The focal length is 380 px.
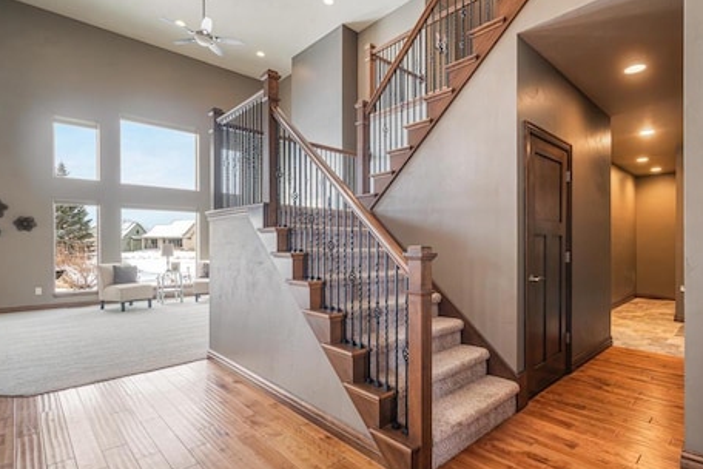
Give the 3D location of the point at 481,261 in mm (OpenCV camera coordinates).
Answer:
(1073, 221, 2931)

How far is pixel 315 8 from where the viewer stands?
7369 millimetres

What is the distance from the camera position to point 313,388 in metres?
2.70

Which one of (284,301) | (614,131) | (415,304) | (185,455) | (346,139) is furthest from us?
(346,139)

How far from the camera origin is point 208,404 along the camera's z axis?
3.07 metres

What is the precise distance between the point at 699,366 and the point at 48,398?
182 inches

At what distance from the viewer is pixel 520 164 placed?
2743mm

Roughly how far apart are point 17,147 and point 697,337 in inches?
412

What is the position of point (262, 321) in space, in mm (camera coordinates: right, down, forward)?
(-718, 746, 3308)

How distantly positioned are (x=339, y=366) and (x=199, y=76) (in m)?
9.72

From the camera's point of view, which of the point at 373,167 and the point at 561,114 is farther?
the point at 373,167

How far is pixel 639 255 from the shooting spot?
7671 mm

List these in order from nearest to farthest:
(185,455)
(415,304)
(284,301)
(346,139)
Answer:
(415,304) → (185,455) → (284,301) → (346,139)

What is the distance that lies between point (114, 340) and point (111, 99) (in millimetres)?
6061

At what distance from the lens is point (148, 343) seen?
5041 millimetres

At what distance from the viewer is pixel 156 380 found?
12.1 ft

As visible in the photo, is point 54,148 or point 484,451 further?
point 54,148

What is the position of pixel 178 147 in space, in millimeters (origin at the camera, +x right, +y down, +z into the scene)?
(-4101, -2095, 9980)

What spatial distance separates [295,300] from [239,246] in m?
1.05

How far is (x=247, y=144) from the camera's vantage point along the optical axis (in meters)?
3.94

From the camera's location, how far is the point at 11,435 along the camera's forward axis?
2719 mm

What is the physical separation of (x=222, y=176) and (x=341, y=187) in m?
2.11

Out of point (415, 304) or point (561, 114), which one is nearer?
point (415, 304)
